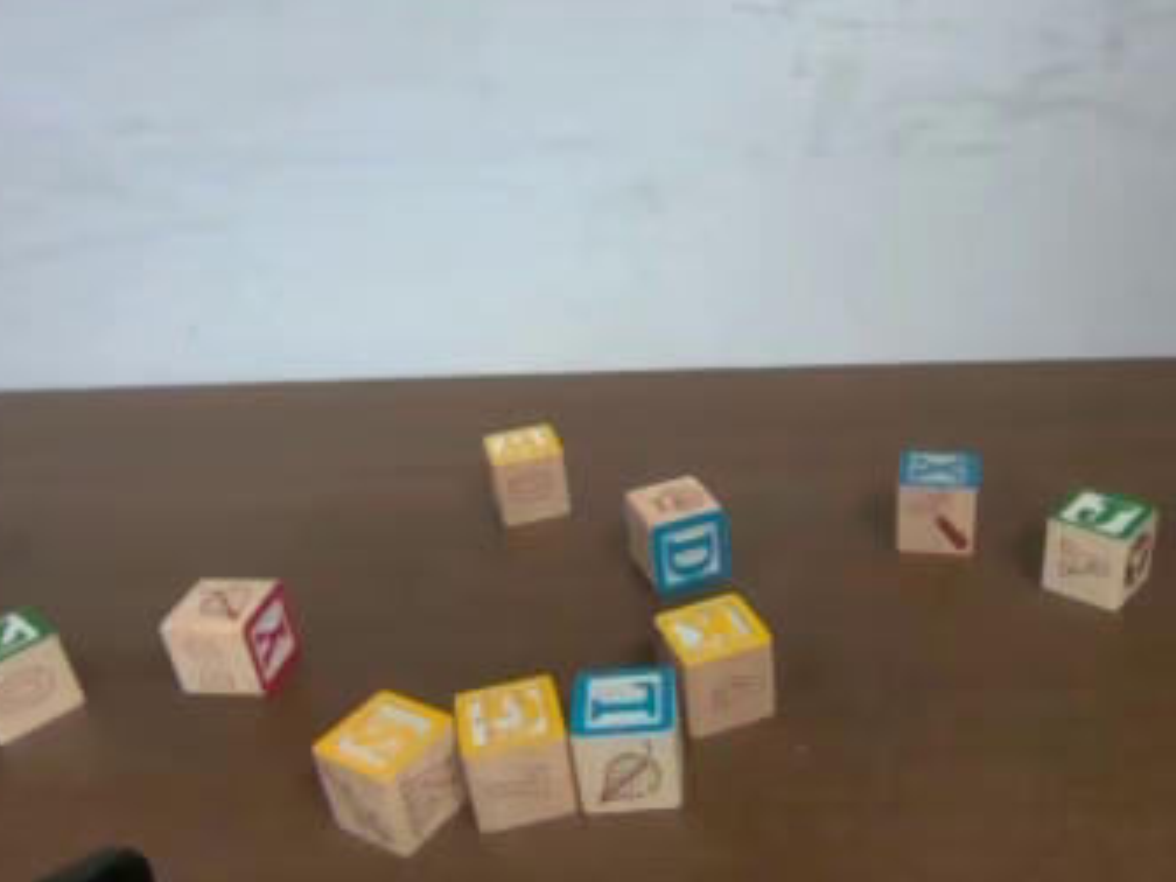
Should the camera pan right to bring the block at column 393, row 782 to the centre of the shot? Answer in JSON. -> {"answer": "no"}
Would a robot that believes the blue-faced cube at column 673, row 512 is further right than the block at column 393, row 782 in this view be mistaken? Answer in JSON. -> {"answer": "no"}
